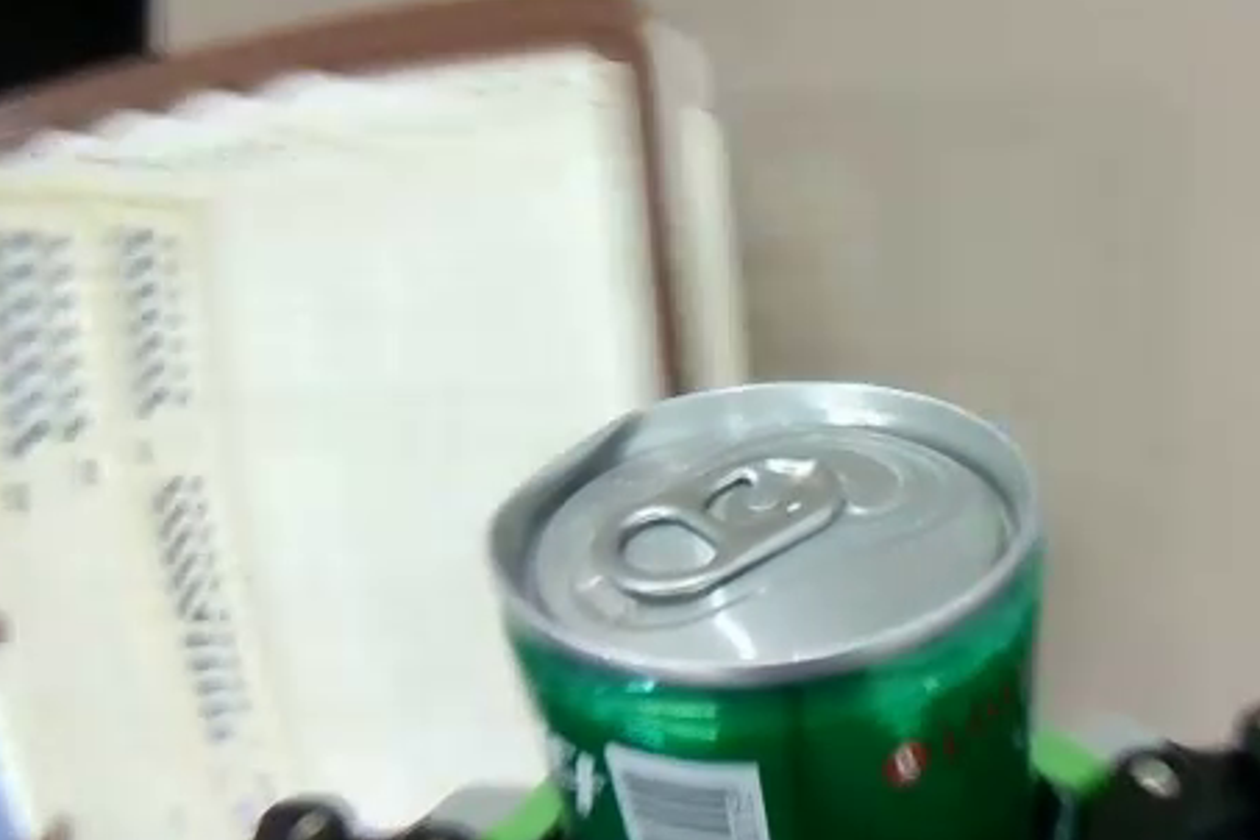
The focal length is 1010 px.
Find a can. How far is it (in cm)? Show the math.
Location: (771, 585)
Endpoints: (532, 692), (1030, 692)
Span in pixels = 1030 - 532 = 498 px
Actual span ≈ 5.1 cm
Distance = focal length · actual span / span in pixels = 1010 · 5.1 / 498 = 10.3 cm
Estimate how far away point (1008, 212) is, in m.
0.41
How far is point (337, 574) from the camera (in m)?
0.44
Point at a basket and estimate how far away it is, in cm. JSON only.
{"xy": [246, 312], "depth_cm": 42.2}
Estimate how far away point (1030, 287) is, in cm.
41.5
